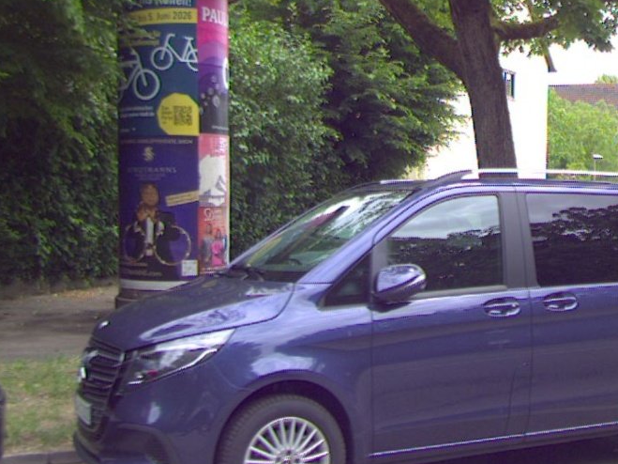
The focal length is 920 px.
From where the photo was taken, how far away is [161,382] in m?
4.74

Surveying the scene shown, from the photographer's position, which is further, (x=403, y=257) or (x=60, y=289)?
(x=60, y=289)

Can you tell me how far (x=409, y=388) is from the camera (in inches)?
204

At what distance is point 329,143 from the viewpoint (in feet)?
76.7

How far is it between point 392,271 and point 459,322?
21.6 inches

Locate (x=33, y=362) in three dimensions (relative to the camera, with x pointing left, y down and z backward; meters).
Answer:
(2.37, 1.10, -8.52)

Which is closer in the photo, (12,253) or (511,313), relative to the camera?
(511,313)

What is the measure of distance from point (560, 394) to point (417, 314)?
1.14 metres

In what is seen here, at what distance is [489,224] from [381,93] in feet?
47.6

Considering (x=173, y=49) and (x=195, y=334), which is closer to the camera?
(x=195, y=334)

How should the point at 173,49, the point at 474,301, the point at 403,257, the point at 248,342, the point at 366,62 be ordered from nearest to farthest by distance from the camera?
the point at 248,342 → the point at 474,301 → the point at 403,257 → the point at 173,49 → the point at 366,62

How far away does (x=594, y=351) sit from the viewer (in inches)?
223

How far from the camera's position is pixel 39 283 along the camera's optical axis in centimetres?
1414

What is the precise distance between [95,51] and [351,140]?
368 inches

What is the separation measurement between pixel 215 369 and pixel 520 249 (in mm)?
1961

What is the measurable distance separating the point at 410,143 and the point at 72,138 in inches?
370

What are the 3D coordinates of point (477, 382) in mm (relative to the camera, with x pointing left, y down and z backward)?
(-994, 851, -5336)

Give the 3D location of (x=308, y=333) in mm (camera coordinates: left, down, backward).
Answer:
(-5, 513, -4885)

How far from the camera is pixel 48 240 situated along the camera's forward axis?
14.0 metres

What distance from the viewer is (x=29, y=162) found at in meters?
13.6

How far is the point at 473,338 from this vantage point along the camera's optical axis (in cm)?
526

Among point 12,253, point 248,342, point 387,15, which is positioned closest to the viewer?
point 248,342

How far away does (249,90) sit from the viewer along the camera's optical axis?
1716 centimetres
